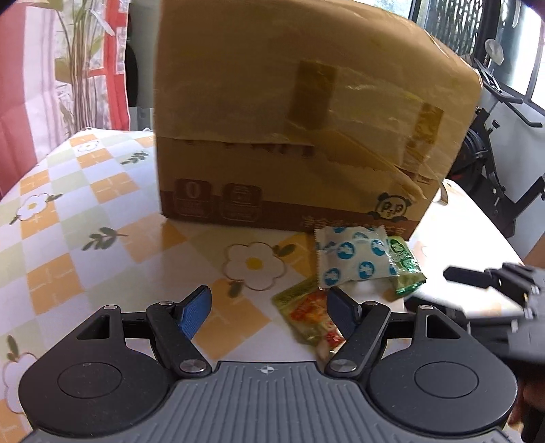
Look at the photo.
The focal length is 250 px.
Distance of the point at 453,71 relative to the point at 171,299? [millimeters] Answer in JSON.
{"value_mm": 301}

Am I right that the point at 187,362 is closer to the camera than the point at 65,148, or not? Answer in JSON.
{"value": true}

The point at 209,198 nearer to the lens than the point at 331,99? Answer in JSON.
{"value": false}

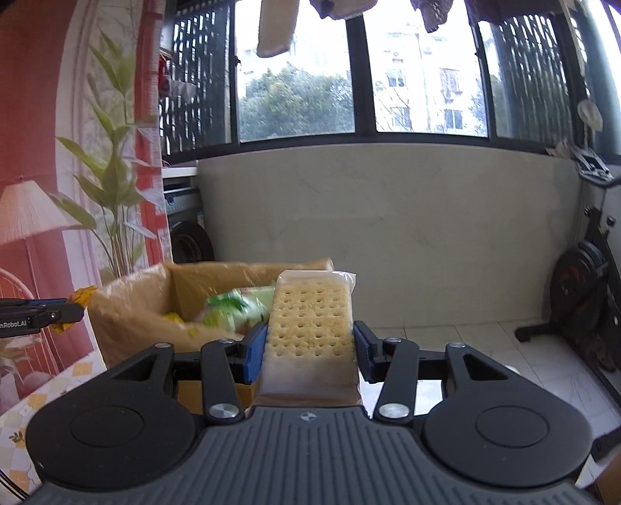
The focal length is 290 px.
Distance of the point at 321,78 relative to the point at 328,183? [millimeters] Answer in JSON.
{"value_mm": 626}

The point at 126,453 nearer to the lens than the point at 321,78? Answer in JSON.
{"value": true}

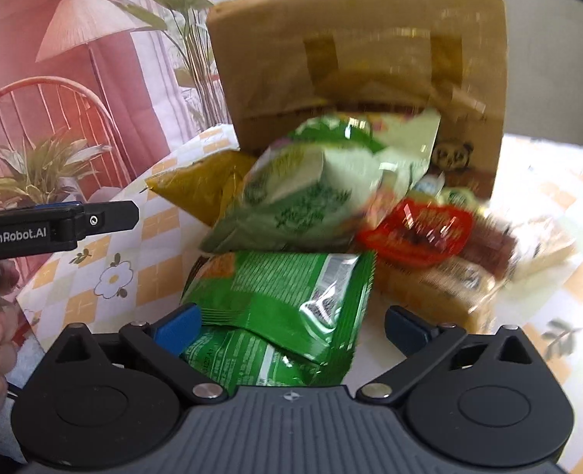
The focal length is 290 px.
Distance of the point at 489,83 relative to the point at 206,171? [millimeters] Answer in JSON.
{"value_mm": 272}

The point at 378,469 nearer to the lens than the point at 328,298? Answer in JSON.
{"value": true}

